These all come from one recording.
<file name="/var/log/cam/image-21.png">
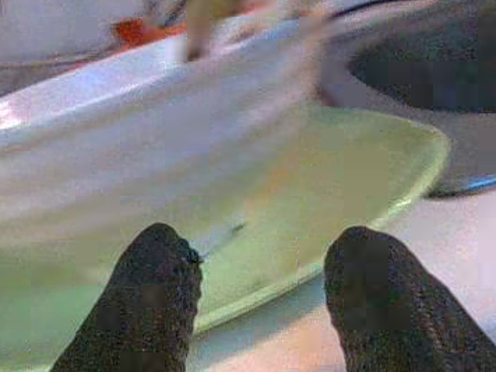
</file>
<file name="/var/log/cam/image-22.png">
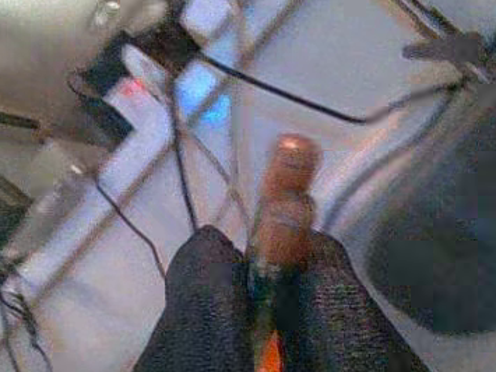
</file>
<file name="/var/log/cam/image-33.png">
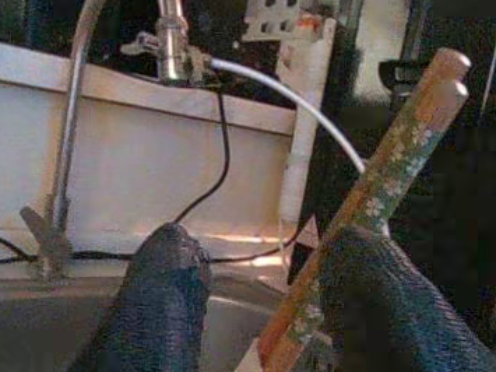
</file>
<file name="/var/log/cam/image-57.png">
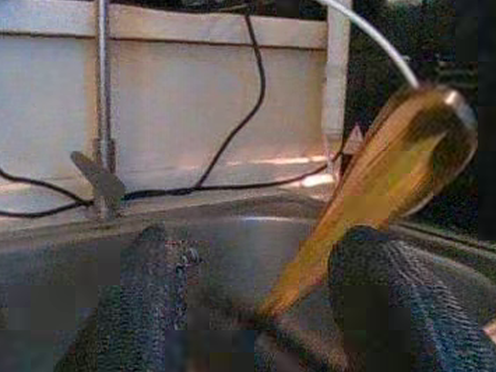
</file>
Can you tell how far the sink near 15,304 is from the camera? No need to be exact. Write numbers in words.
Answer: five hundred thirty-four millimetres
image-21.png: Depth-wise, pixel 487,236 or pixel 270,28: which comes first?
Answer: pixel 270,28
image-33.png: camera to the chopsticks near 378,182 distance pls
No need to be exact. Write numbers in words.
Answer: one hundred thirty-three millimetres
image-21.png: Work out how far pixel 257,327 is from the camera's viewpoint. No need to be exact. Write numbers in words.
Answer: one hundred fifty-two millimetres
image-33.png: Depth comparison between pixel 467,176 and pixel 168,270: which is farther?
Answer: pixel 467,176
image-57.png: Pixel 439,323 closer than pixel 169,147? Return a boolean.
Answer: true
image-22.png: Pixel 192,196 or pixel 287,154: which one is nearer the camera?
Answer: pixel 287,154
